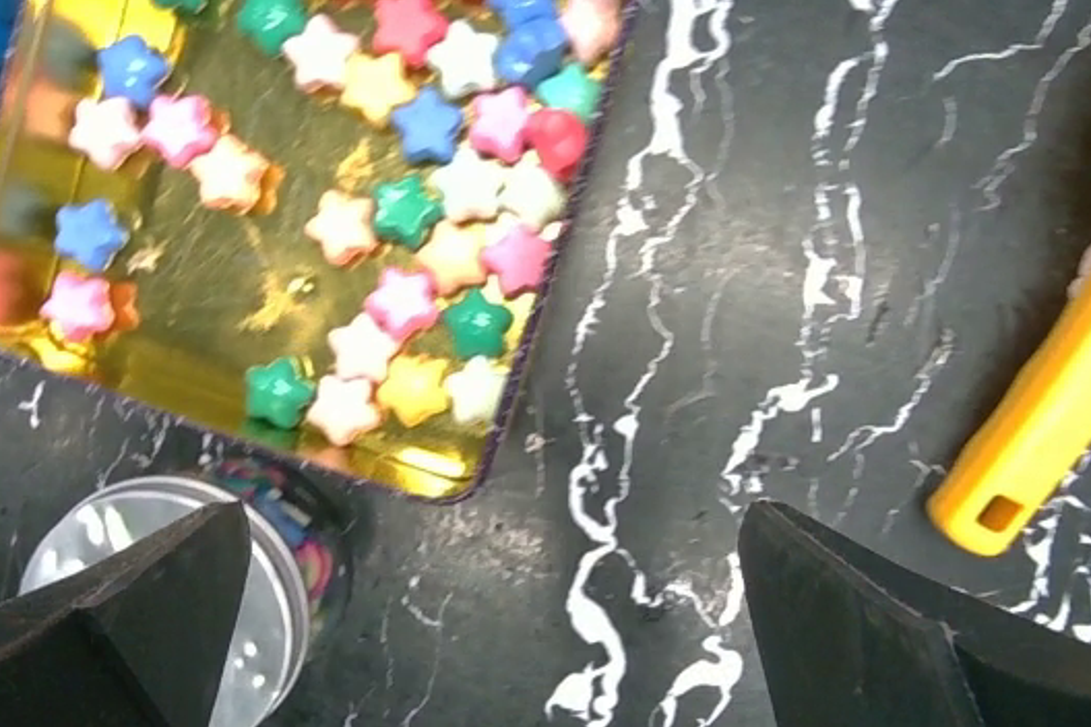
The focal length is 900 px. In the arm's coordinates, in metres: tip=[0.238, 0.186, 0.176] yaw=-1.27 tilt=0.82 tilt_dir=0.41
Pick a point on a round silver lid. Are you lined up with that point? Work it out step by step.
Round silver lid: pixel (133, 509)
Going straight down, the gripper lands at: (545, 434)
Gap right in the picture ≈ -0.114 m
Gap up in the picture ≈ -0.016 m
Picture right, in the arm's axes = (cos(yaw), sin(yaw)) = (cos(-1.27), sin(-1.27)) = (0.296, -0.955)
Picture up, in the arm's axes = (-sin(yaw), cos(yaw)) = (0.955, 0.296)
Move = gap right × picture right + gap up × picture up = -0.114 × (0.296, -0.955) + (-0.016) × (0.955, 0.296) = (-0.049, 0.104) m
Target = tip + move = (0.238, 0.186) + (-0.049, 0.104) = (0.189, 0.290) m
Length of the move = √((-0.049)² + 0.104²) = 0.115 m
Lined up (within 0.02 m)? 0.115 ≥ 0.02, so no
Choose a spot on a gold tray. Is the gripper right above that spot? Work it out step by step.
Gold tray: pixel (236, 294)
Going straight down, the gripper lands at: (545, 434)
Gap right in the picture ≈ -0.107 m
Gap up in the picture ≈ 0.049 m
Picture right, in the arm's axes = (cos(yaw), sin(yaw)) = (cos(-1.27), sin(-1.27)) = (0.296, -0.955)
Picture up, in the arm's axes = (-sin(yaw), cos(yaw)) = (0.955, 0.296)
Move = gap right × picture right + gap up × picture up = -0.107 × (0.296, -0.955) + 0.049 × (0.955, 0.296) = (0.015, 0.117) m
Target = tip + move = (0.238, 0.186) + (0.015, 0.117) = (0.253, 0.303) m
Length of the move = √(0.015² + 0.117²) = 0.118 m
Lined up (within 0.02 m)? 0.118 ≥ 0.02, so no
